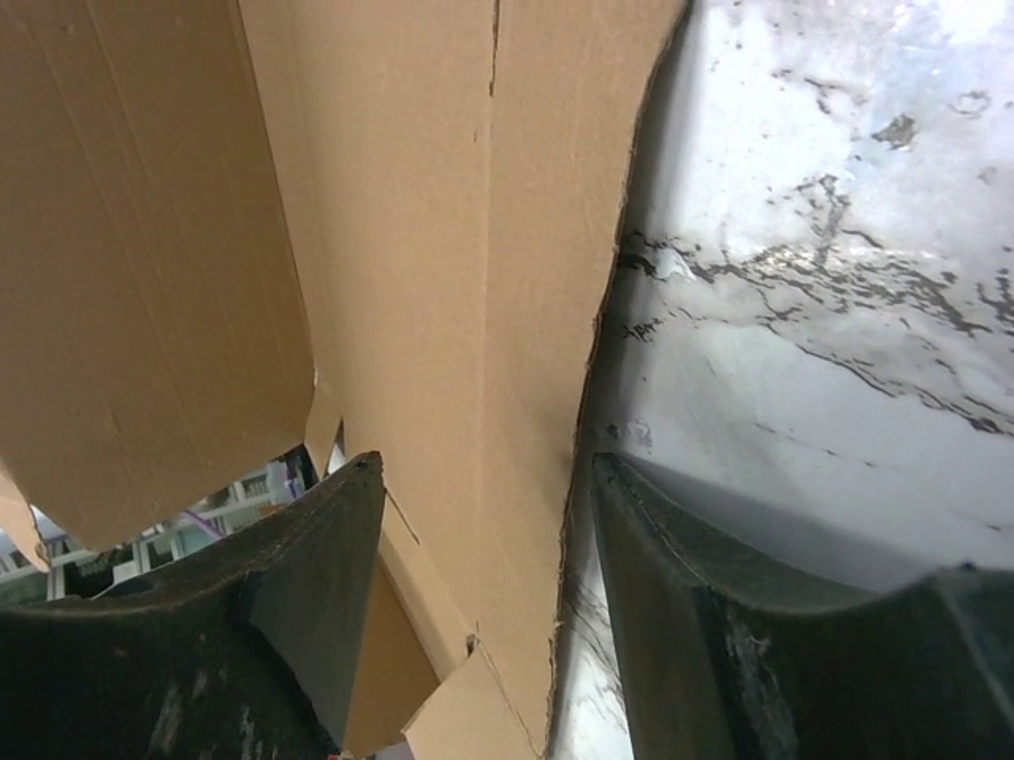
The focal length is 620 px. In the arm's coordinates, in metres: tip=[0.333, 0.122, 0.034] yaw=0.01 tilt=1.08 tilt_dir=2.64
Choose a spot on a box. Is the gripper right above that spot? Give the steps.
Box: at (388, 236)
Where the gripper would land: (563, 440)
Offset right in the image ≈ -0.106 m
Offset up in the image ≈ 0.036 m
Image right, in the arm's axes = (cos(yaw), sin(yaw)) = (cos(0.01), sin(0.01)) = (1.000, 0.010)
Image up, in the arm's axes = (-sin(yaw), cos(yaw)) = (-0.010, 1.000)
Move = offset right * image right + offset up * image up = -0.106 * (1.000, 0.010) + 0.036 * (-0.010, 1.000) = (-0.106, 0.035) m
Target = tip + move = (0.333, 0.122) + (-0.106, 0.035) = (0.227, 0.157) m
Length of the move = sqrt((-0.106)^2 + 0.035^2) = 0.112 m
Lined up (within 0.02 m)? 0.112 >= 0.02, so no
